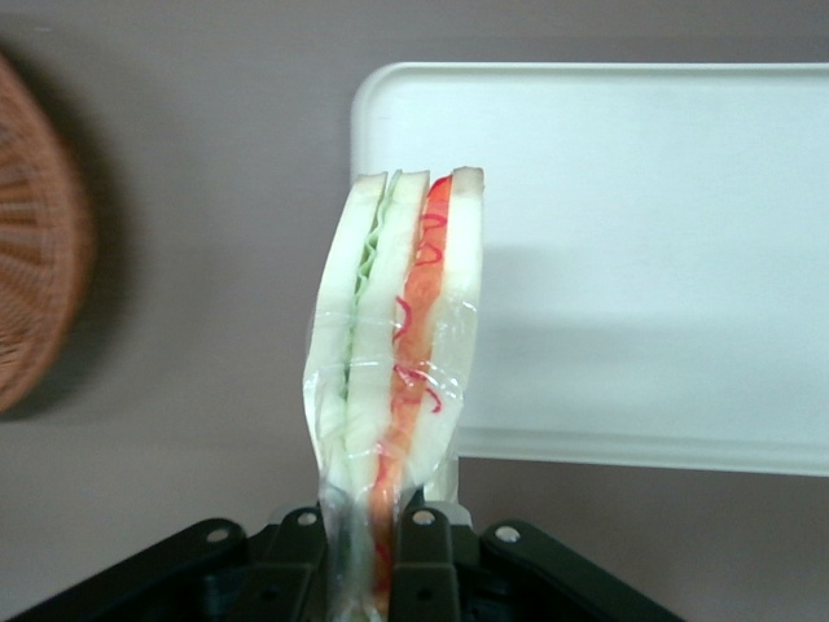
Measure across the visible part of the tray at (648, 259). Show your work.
True span ≈ 27.2 cm
Opposite edges: (589, 463), (590, 64)
Span in the image = √((590 - 589)² + (463 - 64)²) = 399 px
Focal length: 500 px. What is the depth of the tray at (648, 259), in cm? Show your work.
Depth = focal length × true span / span in the image = 500 × 27.2 / 399 = 34.1 cm
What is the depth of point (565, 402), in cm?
35.8
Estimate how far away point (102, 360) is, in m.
0.382
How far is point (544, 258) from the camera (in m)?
0.341
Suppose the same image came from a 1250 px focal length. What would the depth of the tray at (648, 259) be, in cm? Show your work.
Depth = focal length × true span / span in the image = 1250 × 27.2 / 399 = 85.2 cm
